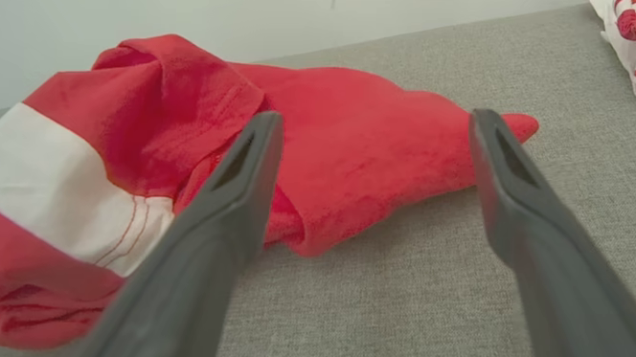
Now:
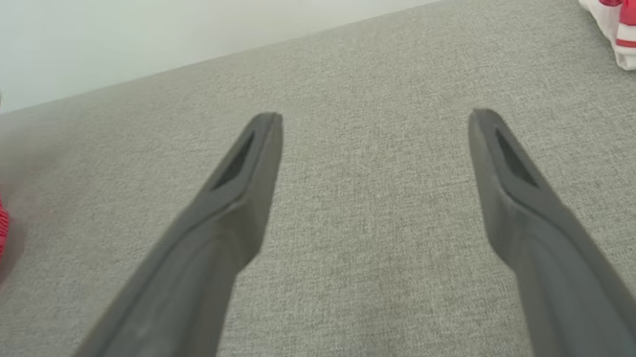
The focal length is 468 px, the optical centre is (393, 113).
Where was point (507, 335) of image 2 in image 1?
[524, 323]
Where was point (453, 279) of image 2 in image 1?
[477, 273]
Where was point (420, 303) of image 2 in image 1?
[446, 292]
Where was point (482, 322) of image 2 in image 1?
[502, 311]
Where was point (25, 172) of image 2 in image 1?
hidden
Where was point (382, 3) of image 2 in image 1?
[410, 21]
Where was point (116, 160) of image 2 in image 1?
hidden
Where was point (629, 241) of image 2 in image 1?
out of view
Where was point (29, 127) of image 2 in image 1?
hidden
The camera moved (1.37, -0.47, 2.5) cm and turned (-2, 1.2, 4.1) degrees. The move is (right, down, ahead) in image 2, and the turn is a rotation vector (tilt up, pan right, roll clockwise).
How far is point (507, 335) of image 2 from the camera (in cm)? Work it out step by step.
Match in image 1: (524, 323)
Lens distortion: small
Without the rotation = (524, 323) rotated by (2, -1.2, -4.1) degrees = (525, 293)
Parallax in y = 293 − 335 = -42 px
Pixels from centre = 293 − 113 = 180 px
Depth = (focal length × move down − pixels from centre × move ahead) / parallax = (468 × (-0.47) − 180 × 2.5) / (-42) = (-219.96 − 450) / (-42) = -669.96 / (-42) = 16.0 cm
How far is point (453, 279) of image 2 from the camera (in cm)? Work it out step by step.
Match in image 1: (477, 273)
Lens distortion: small
Without the rotation = (477, 273) rotated by (2, -1.2, -4.1) degrees = (477, 248)
Parallax in y = 248 − 279 = -31 px
Pixels from centre = 248 − 113 = 135 px
Depth = (focal length × move down − pixels from centre × move ahead) / parallax = (468 × (-0.47) − 135 × 2.5) / (-31) = (-219.96 − 337.5) / (-31) = -557.46 / (-31) = 18.0 cm
